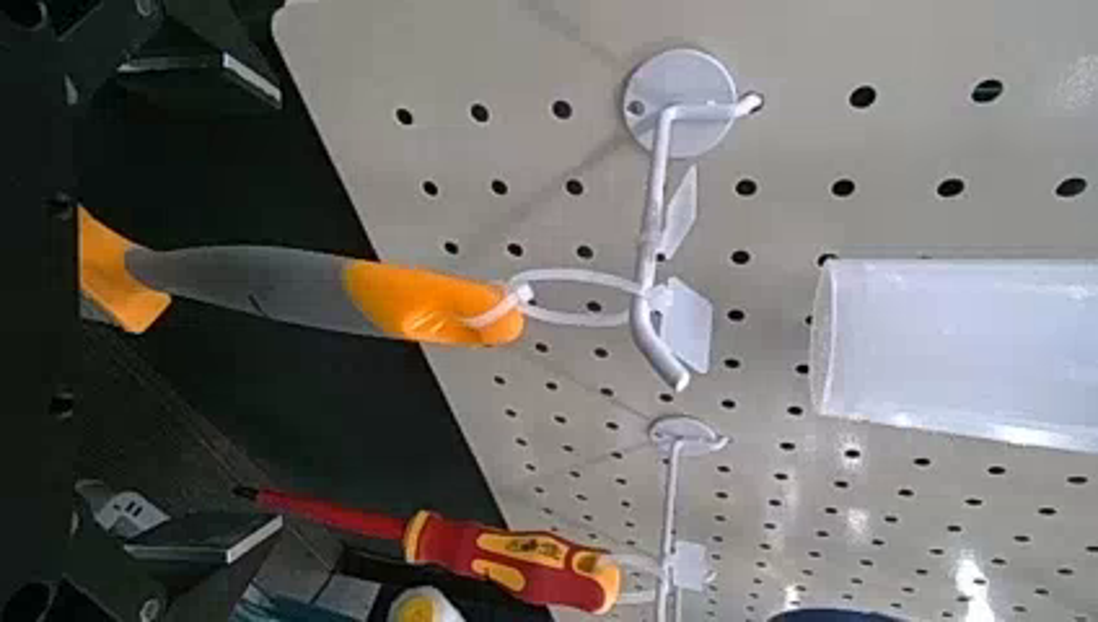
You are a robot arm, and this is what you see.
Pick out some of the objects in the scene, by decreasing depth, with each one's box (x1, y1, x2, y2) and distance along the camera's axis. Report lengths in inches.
white metal hook: [650, 417, 728, 622]; 11.3 in
orange and gray tool: [233, 487, 622, 614]; 9.6 in
white metal hook: [624, 49, 764, 391]; 6.4 in
orange and gray tool: [78, 207, 523, 345]; 5.7 in
clear plastic tube: [811, 259, 1098, 451]; 3.4 in

